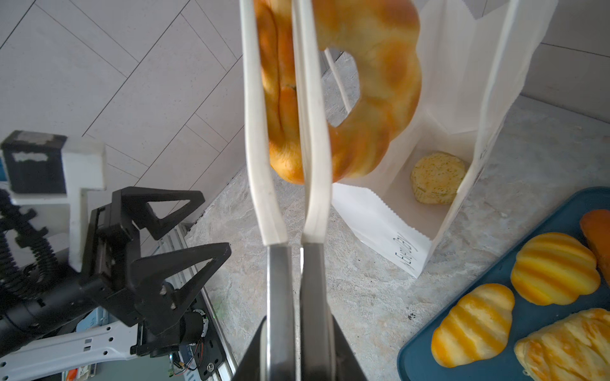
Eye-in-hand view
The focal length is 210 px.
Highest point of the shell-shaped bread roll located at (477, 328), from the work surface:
0.040 m
